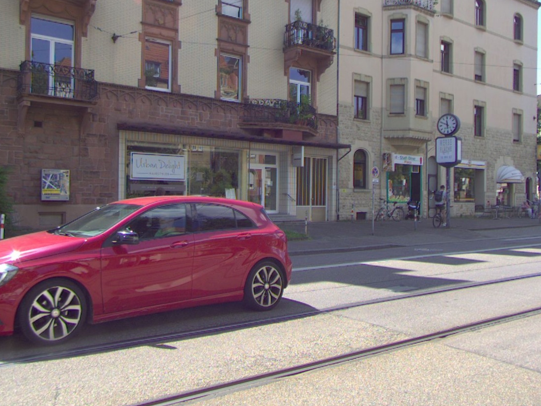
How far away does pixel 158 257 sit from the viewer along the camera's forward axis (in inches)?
207

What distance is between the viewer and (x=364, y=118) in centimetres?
2601

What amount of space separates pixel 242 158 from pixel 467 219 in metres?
13.2

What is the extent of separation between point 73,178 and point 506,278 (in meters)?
13.5

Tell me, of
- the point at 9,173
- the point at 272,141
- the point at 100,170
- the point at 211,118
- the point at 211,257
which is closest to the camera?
the point at 211,257

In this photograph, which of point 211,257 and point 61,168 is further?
point 61,168

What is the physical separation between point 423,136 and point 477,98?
323 inches

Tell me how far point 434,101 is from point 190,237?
2746 centimetres

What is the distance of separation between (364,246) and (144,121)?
364 inches

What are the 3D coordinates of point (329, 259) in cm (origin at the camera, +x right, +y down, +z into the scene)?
(131, 123, 1110)

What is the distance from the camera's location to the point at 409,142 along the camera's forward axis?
91.0ft

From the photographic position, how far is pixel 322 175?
965 inches

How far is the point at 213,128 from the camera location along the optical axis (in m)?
19.0

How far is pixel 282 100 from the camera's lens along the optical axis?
70.2 feet

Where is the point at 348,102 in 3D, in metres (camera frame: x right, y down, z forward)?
(4.01, -5.02, 25.31)

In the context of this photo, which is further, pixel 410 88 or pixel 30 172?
pixel 410 88

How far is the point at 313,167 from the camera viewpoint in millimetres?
24073

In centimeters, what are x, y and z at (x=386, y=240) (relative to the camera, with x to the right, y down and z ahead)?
(378, 118, 1639)

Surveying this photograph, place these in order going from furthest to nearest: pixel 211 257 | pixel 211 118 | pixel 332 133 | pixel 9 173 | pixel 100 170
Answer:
pixel 332 133 > pixel 211 118 > pixel 100 170 > pixel 9 173 > pixel 211 257

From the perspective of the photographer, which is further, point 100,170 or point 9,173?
point 100,170

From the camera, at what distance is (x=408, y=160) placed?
93.5 ft

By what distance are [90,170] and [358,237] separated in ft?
31.5

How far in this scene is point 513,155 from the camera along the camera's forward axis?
36411mm
